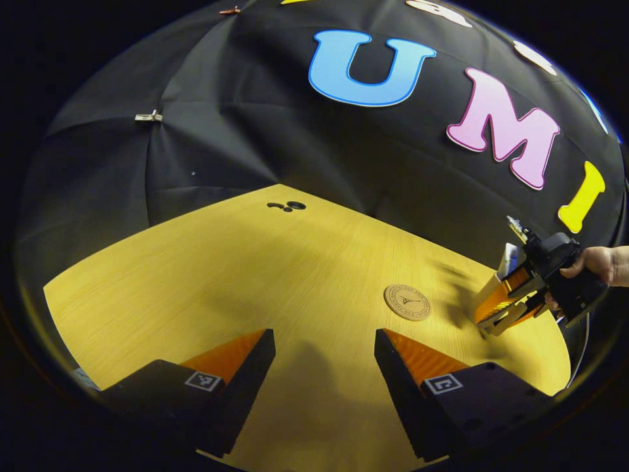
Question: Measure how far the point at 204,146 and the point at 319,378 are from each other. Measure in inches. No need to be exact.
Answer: 27 in

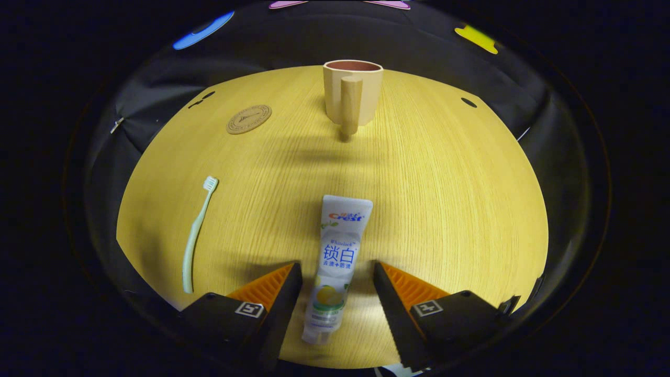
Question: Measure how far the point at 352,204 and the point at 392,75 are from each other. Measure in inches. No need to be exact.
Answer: 18 in

